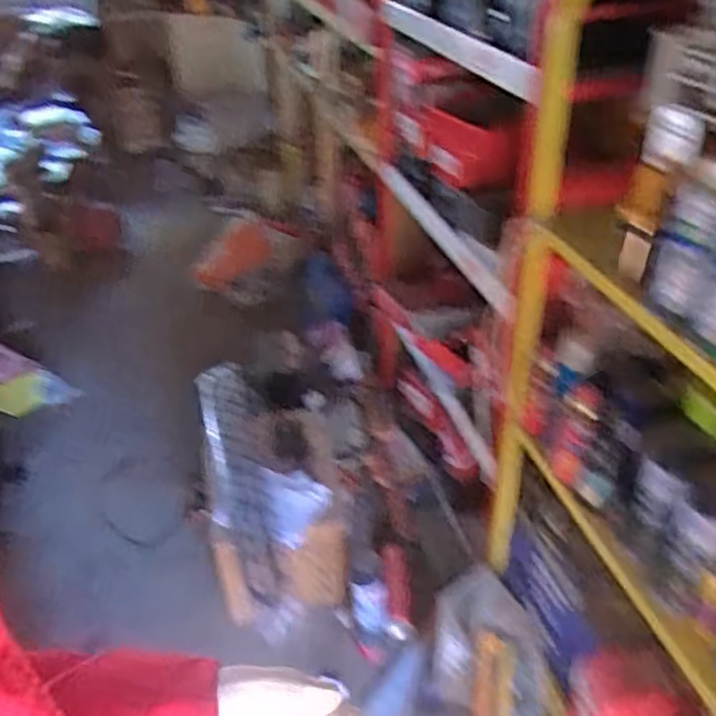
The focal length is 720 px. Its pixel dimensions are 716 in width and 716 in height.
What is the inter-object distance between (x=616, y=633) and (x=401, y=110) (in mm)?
1079

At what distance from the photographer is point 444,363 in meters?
1.49

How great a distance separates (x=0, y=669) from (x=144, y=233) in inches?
100.30

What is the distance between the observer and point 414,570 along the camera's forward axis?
1.78 m

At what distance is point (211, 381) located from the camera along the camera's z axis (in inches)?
73.19

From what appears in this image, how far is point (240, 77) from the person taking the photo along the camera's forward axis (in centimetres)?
268.5

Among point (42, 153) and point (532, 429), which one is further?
point (42, 153)

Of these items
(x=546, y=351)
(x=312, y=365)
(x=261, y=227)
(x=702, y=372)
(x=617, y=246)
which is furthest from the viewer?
(x=261, y=227)

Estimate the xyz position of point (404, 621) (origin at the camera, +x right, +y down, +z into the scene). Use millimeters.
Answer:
(100, 570, 1558)

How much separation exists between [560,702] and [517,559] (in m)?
0.27

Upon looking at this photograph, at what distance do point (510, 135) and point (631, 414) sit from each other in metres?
0.47

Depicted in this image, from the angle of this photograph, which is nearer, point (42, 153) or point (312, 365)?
point (312, 365)

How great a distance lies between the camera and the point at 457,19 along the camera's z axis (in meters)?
1.18

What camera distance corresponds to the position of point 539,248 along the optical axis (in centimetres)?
109.5

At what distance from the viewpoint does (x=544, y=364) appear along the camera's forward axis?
1.16 metres

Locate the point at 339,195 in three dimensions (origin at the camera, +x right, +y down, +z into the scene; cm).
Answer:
(-6.6, -58.4, 258.2)

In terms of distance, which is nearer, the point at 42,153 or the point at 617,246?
the point at 617,246

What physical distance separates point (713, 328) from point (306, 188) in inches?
83.81

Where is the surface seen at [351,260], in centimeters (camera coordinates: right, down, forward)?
(-2.2, -32.2, 238.4)

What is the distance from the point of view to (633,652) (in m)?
1.16

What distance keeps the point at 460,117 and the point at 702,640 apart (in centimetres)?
89.1

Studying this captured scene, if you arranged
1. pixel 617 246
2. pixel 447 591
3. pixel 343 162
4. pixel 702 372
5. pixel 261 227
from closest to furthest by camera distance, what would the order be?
pixel 702 372 → pixel 617 246 → pixel 447 591 → pixel 343 162 → pixel 261 227

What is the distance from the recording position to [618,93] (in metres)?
1.04
